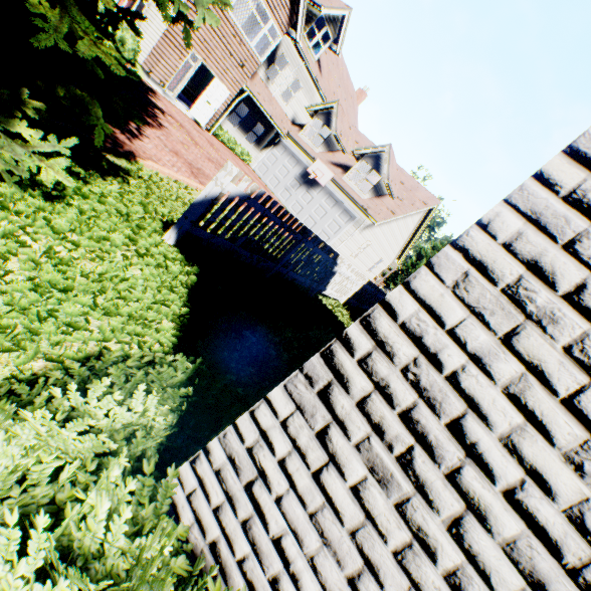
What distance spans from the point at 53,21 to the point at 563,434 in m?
4.12

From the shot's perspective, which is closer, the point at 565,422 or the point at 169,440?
the point at 565,422

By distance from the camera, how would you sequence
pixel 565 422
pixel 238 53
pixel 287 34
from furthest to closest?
pixel 287 34 > pixel 238 53 > pixel 565 422

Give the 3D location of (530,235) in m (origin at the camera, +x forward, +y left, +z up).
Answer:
(1.19, -0.84, 0.21)

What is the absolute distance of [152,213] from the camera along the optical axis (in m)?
5.01

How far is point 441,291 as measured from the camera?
1277mm

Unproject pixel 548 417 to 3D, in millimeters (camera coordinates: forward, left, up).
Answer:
(1087, -841, -409)

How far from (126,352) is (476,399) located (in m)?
2.58

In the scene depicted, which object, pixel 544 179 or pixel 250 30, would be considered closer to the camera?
pixel 544 179

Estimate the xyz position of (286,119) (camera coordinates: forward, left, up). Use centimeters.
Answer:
(2283, 63, 1225)

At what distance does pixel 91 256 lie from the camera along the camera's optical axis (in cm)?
325

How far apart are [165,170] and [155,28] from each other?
11470mm

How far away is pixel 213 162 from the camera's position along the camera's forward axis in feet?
44.8

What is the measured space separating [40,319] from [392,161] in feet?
69.2

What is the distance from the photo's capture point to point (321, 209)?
21135mm

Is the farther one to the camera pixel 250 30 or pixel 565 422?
pixel 250 30

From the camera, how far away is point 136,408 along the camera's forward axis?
1912mm

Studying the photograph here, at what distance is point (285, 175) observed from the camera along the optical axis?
891 inches

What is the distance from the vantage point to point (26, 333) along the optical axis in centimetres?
235

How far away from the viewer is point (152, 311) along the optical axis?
3.37m

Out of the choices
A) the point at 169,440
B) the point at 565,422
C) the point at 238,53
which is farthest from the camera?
the point at 238,53

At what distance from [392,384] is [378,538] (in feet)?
1.96

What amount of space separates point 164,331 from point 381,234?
21.0m
